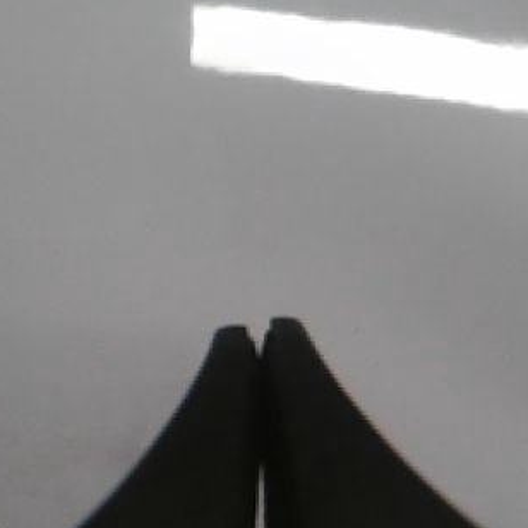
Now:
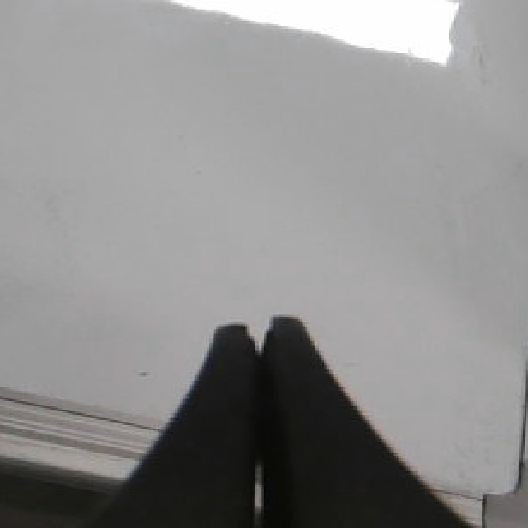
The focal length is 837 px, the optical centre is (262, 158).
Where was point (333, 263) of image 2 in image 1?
[522, 452]
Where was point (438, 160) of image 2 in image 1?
out of view
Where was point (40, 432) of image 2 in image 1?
out of view
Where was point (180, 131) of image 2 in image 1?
[361, 322]
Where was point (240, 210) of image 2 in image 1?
[424, 399]
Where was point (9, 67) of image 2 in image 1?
[204, 272]
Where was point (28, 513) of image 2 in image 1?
out of view
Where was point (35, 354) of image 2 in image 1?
out of view
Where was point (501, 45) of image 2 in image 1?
out of view
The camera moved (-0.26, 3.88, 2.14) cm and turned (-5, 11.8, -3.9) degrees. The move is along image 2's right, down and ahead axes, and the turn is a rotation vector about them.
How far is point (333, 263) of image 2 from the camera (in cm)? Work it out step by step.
Match in image 1: (522, 452)
Lens distortion: small
With the camera's turn undone = (522, 452) rotated by (5, -11.8, 3.9) degrees = (321, 373)
Shift in y = 373 - 263 = 110 px
Pixels from centre = 373 - 158 = 215 px
Depth = (focal length * move down - pixels from centre * move ahead) / shift = (837 * 3.88 - 215 * 2.14) / 110 = (3247.56 - 460.1) / 110 = 2787.46 / 110 = 25.3 cm
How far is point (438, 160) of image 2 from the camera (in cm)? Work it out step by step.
Match in image 1: out of view, so can't triangulate
Estimated depth ~ 27.6 cm
